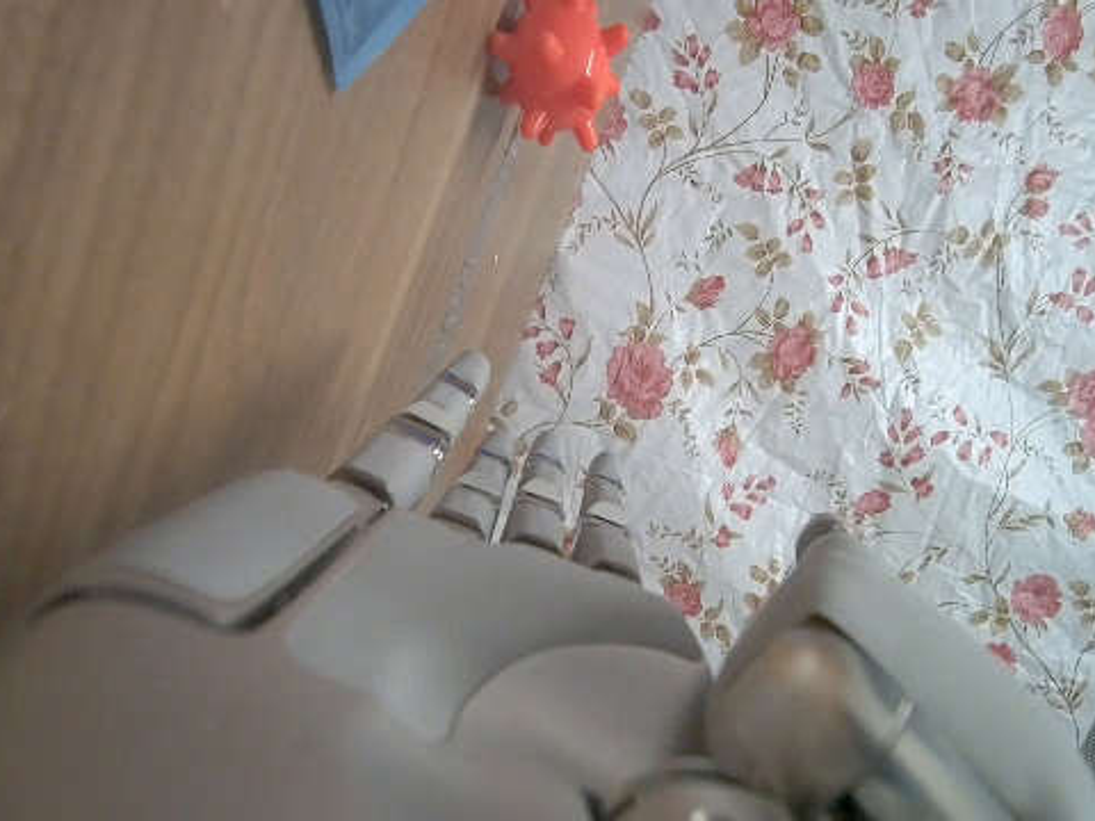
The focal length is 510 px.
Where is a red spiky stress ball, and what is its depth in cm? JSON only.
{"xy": [555, 49], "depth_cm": 21.8}
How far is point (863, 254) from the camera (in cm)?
58.1
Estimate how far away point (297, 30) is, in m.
0.128
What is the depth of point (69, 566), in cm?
12.5
